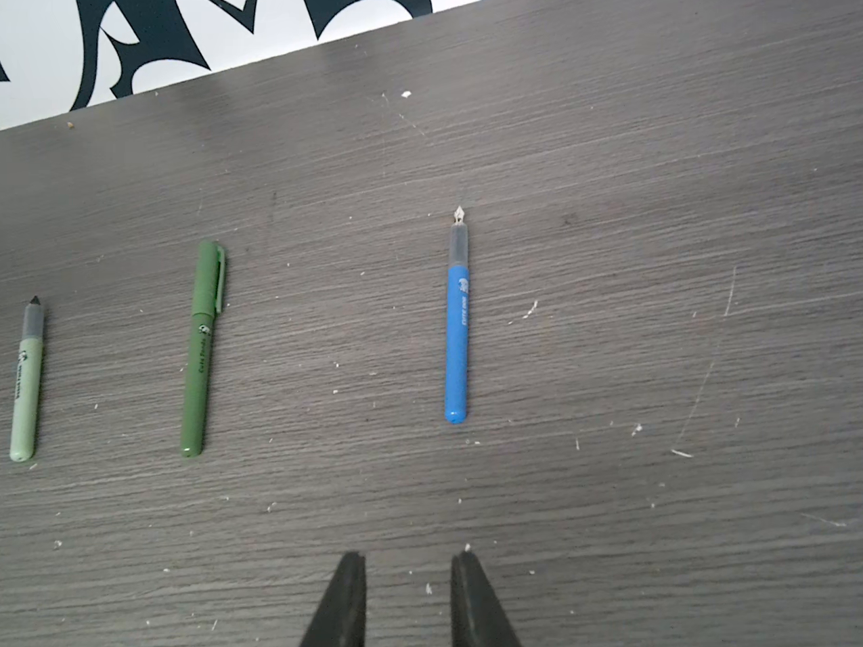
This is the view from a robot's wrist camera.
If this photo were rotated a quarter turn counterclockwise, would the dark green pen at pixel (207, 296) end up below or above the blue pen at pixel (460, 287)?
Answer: below
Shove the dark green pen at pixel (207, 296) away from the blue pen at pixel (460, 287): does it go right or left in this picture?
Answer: left
